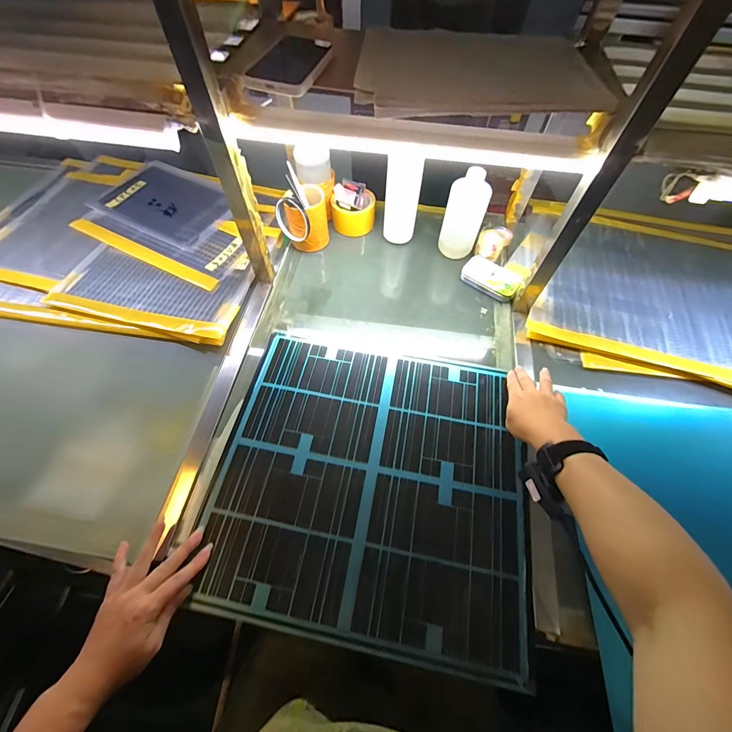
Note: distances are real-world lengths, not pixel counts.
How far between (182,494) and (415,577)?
339 mm

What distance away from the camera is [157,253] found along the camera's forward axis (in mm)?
697

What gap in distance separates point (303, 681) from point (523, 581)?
323 millimetres

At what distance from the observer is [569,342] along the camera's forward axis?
59.3 cm

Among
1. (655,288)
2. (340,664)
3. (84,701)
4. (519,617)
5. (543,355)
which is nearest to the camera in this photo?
(84,701)

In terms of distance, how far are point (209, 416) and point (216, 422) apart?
0.67 inches

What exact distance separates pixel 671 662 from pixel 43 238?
1078 millimetres

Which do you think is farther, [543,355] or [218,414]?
[543,355]

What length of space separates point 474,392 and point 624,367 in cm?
28.5

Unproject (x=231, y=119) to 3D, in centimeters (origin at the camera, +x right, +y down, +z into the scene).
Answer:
(-17.9, -32.9, 44.2)

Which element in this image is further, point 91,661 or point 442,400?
point 442,400

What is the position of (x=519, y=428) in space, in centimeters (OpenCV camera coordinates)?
(20.8, 8.4, 45.1)

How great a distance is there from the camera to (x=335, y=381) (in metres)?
0.563

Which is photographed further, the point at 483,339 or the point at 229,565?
the point at 483,339

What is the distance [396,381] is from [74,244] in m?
0.719

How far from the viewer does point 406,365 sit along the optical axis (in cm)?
58.0

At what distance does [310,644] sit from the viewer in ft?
1.555

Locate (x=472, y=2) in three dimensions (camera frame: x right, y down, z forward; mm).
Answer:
(535, -1821, 1665)

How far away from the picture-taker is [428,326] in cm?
62.6

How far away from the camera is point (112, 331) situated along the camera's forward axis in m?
0.595

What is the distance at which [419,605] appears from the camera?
41.4cm

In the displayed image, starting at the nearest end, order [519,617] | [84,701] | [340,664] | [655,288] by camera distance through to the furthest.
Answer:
[84,701] → [519,617] → [340,664] → [655,288]

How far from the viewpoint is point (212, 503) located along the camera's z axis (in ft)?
1.509
